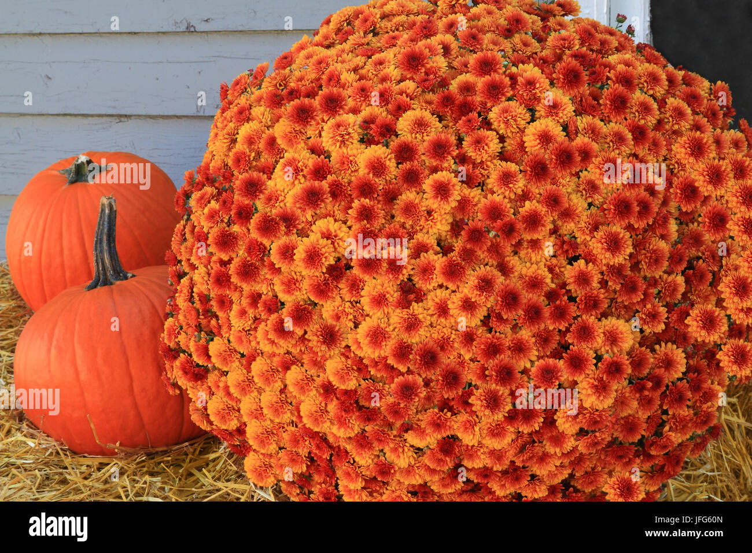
How far from the camera would you say the surface at (137, 224) is?
Options: 665 mm | 319 mm | 2887 mm | 1385 mm
-> 1385 mm
How far from the camera would you say the orange pumpkin seen at (102, 360) is?
Options: 3889 mm | 7274 mm | 1112 mm | 2080 mm
-> 1112 mm
How far from the camera would you say the surface at (254, 357) is?
Options: 946 mm | 202 mm | 437 mm
-> 946 mm
How far from the camera would you say the curved pumpkin stem seen at (107, 248) is?
Options: 2344 mm | 1175 mm
-> 1175 mm
How far from the camera would you say the surface at (487, 66) is?
Options: 1511 mm | 934 mm
-> 934 mm
How far from the camera would you say the surface at (202, 453) is?
Options: 3160 mm | 1928 mm | 5179 mm | 1176 mm
-> 1176 mm
